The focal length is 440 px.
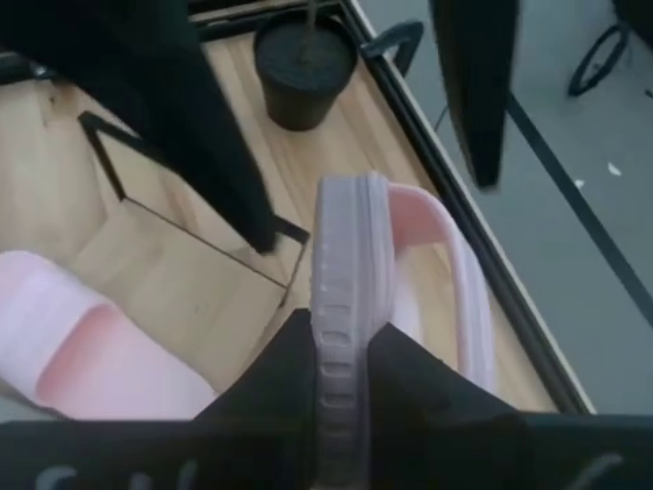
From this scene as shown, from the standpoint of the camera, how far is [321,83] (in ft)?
1.594

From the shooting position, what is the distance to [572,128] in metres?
1.834

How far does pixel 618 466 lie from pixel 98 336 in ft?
1.261

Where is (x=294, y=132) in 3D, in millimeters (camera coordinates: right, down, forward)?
(-43, -145, 572)

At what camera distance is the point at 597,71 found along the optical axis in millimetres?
1833

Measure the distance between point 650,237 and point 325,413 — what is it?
6.531 feet

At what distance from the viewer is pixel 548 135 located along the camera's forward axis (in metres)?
1.804

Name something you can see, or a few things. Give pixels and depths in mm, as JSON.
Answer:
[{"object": "strap", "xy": [467, 278], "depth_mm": 118}]

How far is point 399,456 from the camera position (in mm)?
72

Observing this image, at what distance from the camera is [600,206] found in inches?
67.34

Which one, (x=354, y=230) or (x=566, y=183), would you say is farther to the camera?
(x=566, y=183)

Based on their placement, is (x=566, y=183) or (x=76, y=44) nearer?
(x=76, y=44)

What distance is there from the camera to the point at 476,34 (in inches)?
3.35

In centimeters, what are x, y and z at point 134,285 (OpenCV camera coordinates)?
(-18.8, 3.9, 41.7)

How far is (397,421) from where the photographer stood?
72 millimetres

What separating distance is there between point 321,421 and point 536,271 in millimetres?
1641

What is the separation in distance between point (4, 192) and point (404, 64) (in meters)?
0.572

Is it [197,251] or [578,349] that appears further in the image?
[578,349]
